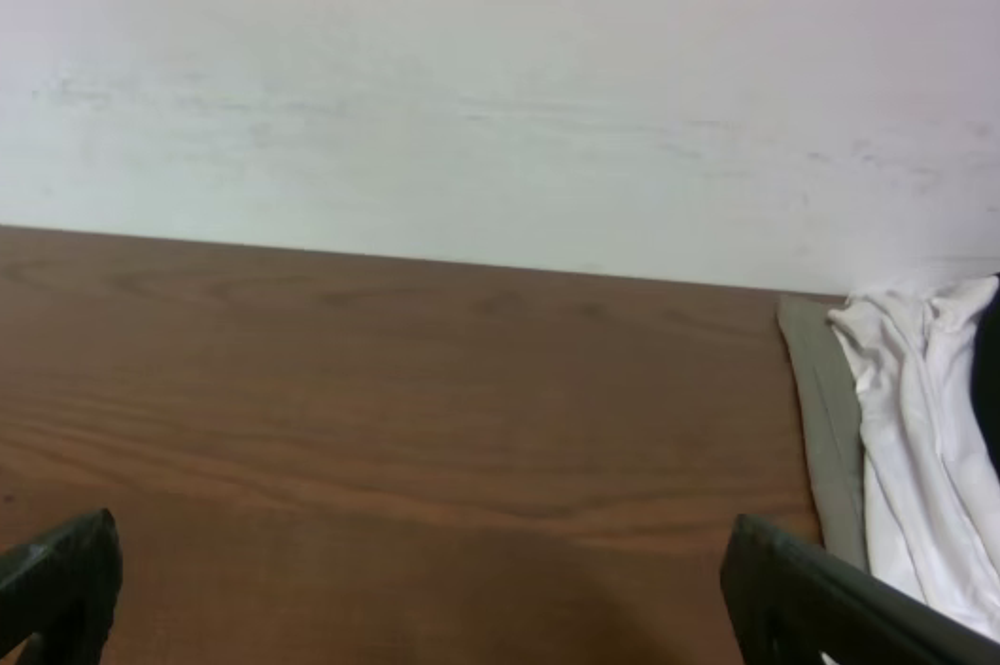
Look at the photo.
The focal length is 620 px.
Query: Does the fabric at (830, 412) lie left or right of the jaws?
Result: Right
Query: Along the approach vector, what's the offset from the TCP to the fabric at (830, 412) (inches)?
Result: Approx. 11.1 in
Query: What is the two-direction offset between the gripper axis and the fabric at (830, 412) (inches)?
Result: Right: 10.8 in / down: 5.7 in
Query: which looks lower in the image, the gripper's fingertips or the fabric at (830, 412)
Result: The gripper's fingertips
